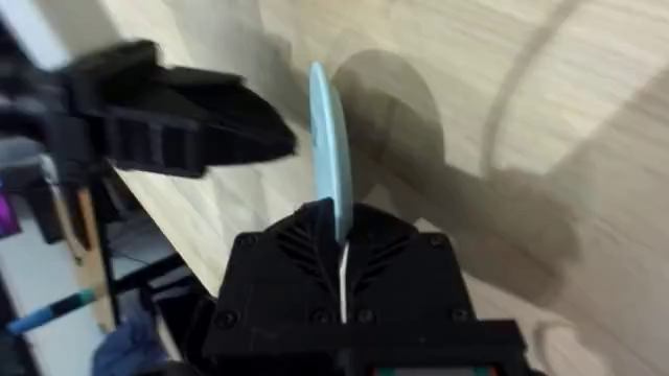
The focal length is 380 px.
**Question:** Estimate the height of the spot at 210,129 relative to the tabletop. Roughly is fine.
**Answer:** Relative to the tabletop, the height of the spot at 210,129 is 3 inches.

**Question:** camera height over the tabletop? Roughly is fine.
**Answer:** The lens's height over the tabletop is 7 inches.

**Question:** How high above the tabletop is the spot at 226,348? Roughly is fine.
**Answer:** Measured up from the tabletop, the spot at 226,348 is at 6 inches.

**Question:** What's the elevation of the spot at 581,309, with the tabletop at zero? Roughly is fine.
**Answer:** The spot at 581,309 is 0 inches above the tabletop.

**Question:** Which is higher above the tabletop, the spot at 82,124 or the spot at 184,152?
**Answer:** Of the spot at 82,124 and the spot at 184,152, the spot at 82,124 is higher.

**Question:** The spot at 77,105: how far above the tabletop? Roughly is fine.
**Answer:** Measured up from the tabletop, the spot at 77,105 is at 5 inches.

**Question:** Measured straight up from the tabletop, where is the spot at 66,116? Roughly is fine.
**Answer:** Relative to the tabletop, the height of the spot at 66,116 is 6 inches.

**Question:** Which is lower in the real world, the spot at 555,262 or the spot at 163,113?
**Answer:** Of the spot at 555,262 and the spot at 163,113, the spot at 555,262 is lower.

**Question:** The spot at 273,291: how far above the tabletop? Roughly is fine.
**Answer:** Measured up from the tabletop, the spot at 273,291 is at 5 inches.

